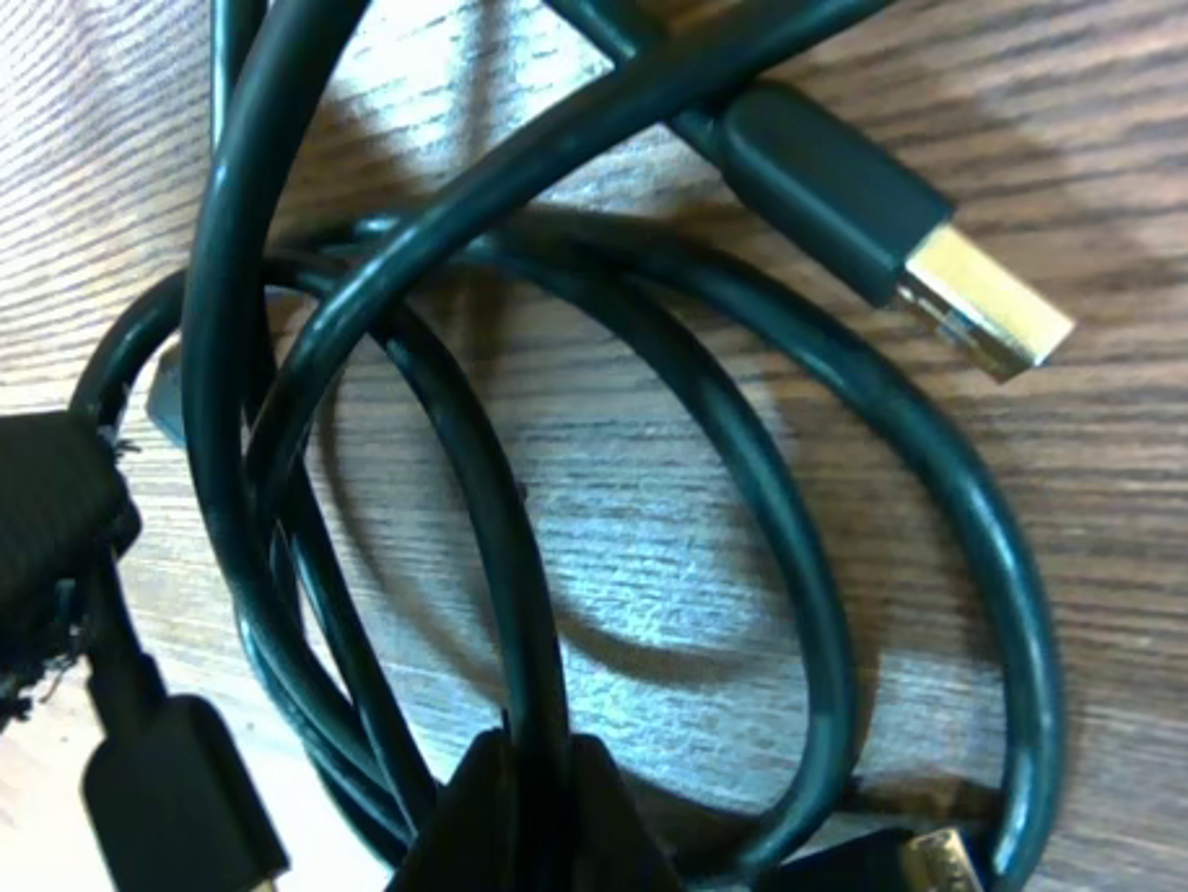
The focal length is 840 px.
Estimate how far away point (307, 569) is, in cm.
11.8
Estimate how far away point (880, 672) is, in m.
0.094
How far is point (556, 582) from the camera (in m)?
0.119
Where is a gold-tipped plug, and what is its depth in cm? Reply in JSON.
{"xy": [971, 296], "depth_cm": 6.5}
